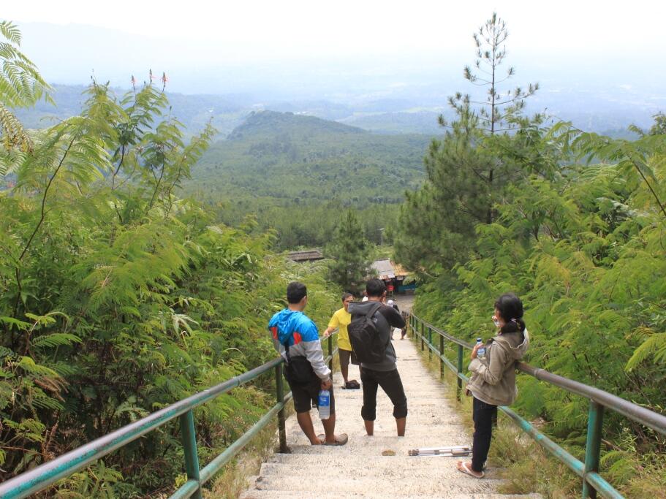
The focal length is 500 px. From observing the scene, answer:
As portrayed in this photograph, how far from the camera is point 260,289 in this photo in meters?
7.14

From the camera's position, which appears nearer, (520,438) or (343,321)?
(520,438)

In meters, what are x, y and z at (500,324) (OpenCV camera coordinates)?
(1.19, 0.53, 3.54)

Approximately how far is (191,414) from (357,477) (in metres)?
1.68

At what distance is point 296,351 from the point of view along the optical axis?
4.33 metres

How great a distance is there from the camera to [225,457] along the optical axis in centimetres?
293

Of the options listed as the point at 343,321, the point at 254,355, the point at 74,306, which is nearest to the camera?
the point at 74,306

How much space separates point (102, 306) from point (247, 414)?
1.63m

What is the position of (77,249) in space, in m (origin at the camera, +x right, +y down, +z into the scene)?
(-1.90, 0.00, 3.68)

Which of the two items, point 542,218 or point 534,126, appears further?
point 534,126

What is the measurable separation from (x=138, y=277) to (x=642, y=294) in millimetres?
4061

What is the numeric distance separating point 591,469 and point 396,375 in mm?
2526

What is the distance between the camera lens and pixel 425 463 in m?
4.07

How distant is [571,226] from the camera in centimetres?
745

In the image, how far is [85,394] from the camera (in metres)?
3.09

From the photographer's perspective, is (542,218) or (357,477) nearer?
(357,477)

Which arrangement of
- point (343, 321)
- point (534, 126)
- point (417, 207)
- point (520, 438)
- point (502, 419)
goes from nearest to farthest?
point (520, 438) → point (502, 419) → point (343, 321) → point (534, 126) → point (417, 207)

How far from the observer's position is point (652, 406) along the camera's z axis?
358cm

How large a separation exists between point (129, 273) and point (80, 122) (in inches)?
46.8

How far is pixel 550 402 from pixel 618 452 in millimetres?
1050

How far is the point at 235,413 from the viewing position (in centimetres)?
423

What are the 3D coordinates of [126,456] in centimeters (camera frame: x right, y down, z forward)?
(-136, 137, 327)

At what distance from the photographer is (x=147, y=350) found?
3312mm
